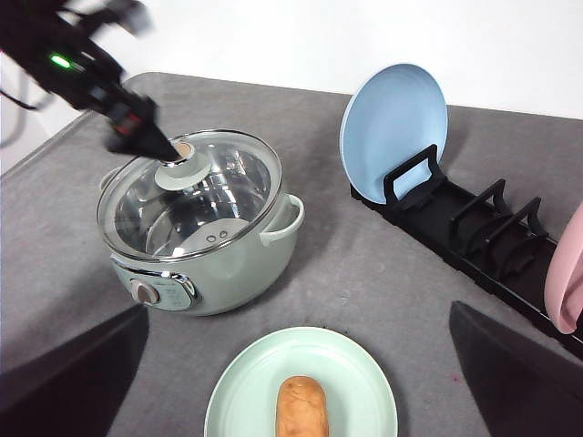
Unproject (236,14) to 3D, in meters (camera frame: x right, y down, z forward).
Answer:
(-0.134, -0.434, 0.885)

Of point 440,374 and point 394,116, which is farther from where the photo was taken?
point 394,116

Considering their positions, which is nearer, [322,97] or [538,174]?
[538,174]

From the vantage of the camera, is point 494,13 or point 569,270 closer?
point 569,270

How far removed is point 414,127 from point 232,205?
30.3 centimetres

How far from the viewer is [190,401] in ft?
1.575

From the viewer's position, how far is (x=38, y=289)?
62.9 centimetres

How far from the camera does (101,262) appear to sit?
2.134ft

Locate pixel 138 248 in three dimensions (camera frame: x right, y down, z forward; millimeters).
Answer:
(-213, 41, 550)

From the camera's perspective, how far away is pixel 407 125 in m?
0.625

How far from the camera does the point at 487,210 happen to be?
1.929 feet

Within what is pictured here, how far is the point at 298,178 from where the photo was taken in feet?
2.385

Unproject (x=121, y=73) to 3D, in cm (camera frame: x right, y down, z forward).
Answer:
(-18.0, -14.6, 42.0)

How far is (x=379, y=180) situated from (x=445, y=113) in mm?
144

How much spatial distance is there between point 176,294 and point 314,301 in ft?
0.590

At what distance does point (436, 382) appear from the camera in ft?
1.502

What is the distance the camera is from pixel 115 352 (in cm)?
9.3

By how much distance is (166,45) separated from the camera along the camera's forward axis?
40.36 inches

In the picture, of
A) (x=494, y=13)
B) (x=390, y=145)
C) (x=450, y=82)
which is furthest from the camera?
(x=450, y=82)

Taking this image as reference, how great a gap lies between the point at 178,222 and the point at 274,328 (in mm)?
218

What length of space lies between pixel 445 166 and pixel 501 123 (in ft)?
0.519

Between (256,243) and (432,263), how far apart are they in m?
0.249

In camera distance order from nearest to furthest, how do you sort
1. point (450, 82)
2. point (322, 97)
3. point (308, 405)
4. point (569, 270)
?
1. point (569, 270)
2. point (308, 405)
3. point (450, 82)
4. point (322, 97)
